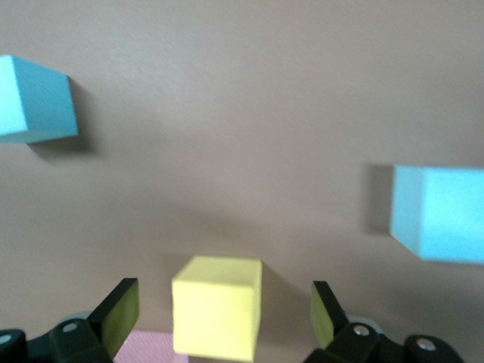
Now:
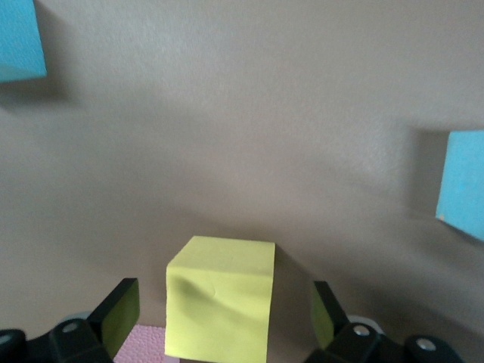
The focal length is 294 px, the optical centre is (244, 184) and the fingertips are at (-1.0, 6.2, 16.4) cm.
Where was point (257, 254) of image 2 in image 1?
[246, 269]
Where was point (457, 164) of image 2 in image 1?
[399, 192]
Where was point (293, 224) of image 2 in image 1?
[274, 244]
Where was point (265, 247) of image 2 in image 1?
[253, 264]
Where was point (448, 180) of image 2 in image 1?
[395, 204]
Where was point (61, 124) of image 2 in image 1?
[89, 170]
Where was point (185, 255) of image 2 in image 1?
[187, 271]
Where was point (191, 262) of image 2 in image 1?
[192, 278]
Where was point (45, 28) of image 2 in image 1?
[77, 99]
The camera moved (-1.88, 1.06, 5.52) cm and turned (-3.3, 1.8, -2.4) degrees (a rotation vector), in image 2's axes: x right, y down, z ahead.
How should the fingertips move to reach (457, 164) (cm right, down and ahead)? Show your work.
Same point in image 1: (399, 192)
Lens distortion: small
Without the rotation = (399, 192) rotated by (3.3, -1.8, 2.4) degrees = (387, 181)
Parallax in x = 387 - 457 = -70 px
Pixels from centre = 387 - 244 = 143 px
Depth = (focal length * move right - pixels from centre * move ahead) / parallax = (294 * (-1.88) - 143 * 5.52) / (-70) = (-552.72 - 789.36) / (-70) = -1342.08 / (-70) = 19.2 cm
Right of the camera ≈ 14.1 cm
Down from the camera ≈ -1.3 cm
Offset = (right, down, depth) - fingertips = (14.1, -1.3, 19.2) - (-1.0, 6.2, 16.4) = (15.1, -7.5, 2.8) cm
Between the fingers? no
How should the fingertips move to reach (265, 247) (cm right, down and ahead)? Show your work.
Same point in image 1: (253, 264)
Lens distortion: small
Without the rotation = (253, 264) rotated by (3.3, -1.8, 2.4) degrees = (241, 246)
Parallax in x = 241 - 265 = -24 px
Pixels from centre = 241 - 244 = -3 px
Depth = (focal length * move right - pixels from centre * move ahead) / parallax = (294 * (-1.88) - (-3) * 5.52) / (-24) = (-552.72 - (-16.56)) / (-24) = -536.16 / (-24) = 22.3 cm
Right of the camera = (x - centre x) * depth / focal length = (265 - 244) * 22.3 / 294 = 1.6 cm
Down from the camera = (y - centre y) * depth / focal length = (247 - 184) * 22.3 / 294 = 4.8 cm
Offset = (right, down, depth) - fingertips = (1.6, 4.8, 22.3) - (-1.0, 6.2, 16.4) = (2.6, -1.4, 5.9) cm
Between the fingers? no
